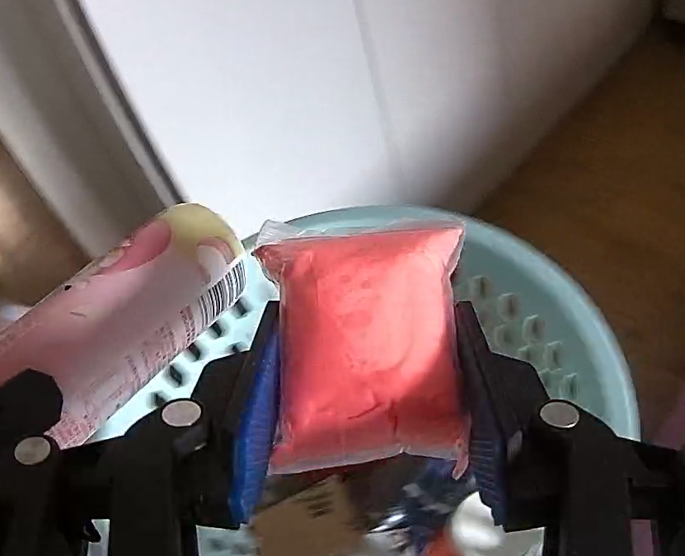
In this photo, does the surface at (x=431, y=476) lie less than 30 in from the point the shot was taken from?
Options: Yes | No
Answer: Yes
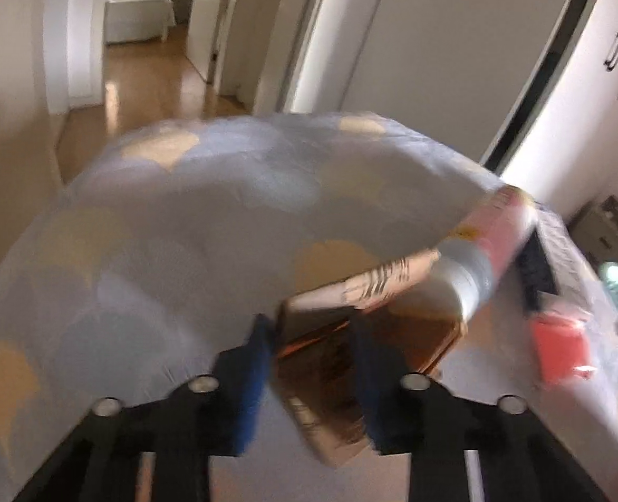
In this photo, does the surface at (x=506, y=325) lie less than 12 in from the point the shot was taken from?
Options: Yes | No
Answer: Yes
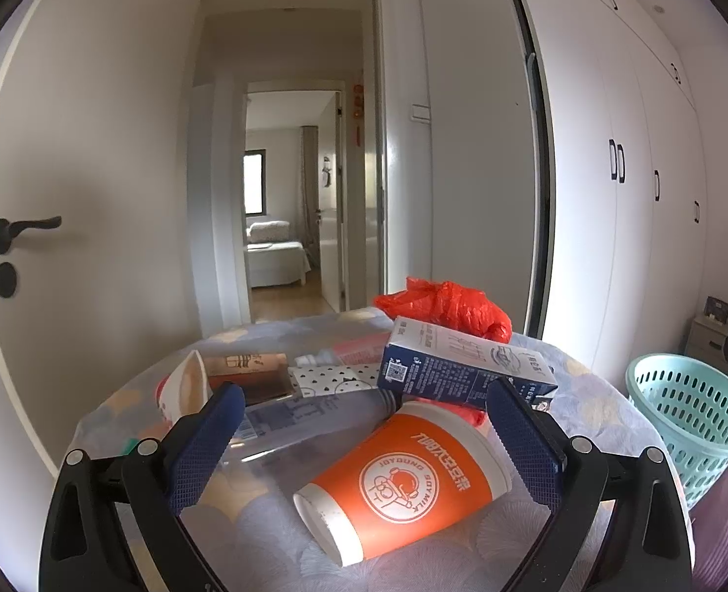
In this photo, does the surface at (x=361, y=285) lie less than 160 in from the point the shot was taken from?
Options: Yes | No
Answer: Yes
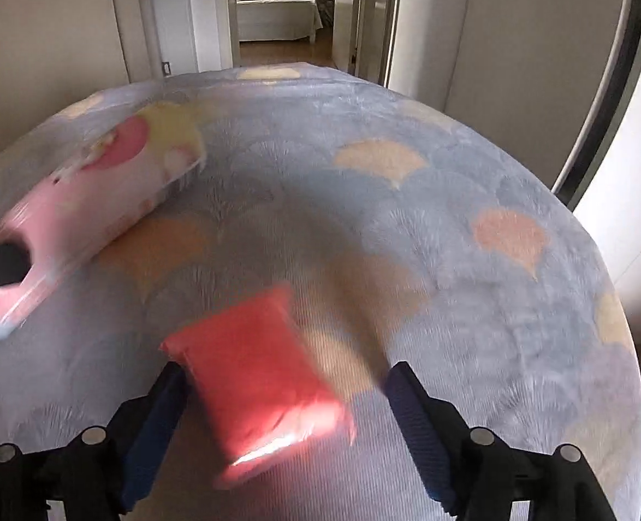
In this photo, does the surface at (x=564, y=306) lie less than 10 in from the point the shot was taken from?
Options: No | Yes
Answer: Yes
